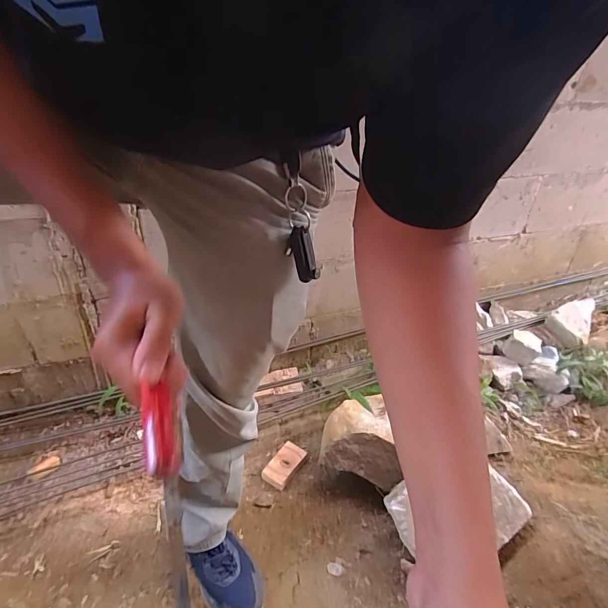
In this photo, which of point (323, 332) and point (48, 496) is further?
point (323, 332)

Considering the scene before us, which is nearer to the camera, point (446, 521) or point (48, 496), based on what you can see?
point (446, 521)

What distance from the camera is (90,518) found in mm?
938

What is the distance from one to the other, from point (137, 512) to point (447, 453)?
944 mm

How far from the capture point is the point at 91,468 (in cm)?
104.0

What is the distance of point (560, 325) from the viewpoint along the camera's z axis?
139.4 cm

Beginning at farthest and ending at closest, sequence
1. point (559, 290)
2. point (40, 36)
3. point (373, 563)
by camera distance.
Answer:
point (559, 290), point (373, 563), point (40, 36)

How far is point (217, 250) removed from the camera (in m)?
0.478

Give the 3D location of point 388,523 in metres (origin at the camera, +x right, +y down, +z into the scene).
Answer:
(0.205, 0.532, 0.964)

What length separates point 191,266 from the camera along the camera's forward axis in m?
0.487

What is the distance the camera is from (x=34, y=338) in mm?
1015

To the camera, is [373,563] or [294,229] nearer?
[294,229]

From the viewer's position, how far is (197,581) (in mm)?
842

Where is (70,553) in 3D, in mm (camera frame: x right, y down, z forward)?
(-513, 548, 875)

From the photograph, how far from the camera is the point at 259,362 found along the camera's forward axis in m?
0.569

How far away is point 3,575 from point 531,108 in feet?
3.855

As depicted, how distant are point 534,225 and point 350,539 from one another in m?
1.141

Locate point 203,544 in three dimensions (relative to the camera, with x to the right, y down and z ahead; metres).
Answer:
(-0.203, 0.485, 0.803)

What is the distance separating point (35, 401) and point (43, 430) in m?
0.084

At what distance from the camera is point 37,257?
917 mm

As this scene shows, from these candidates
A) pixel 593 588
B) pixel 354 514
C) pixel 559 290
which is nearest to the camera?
pixel 593 588

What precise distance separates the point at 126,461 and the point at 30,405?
0.347 meters
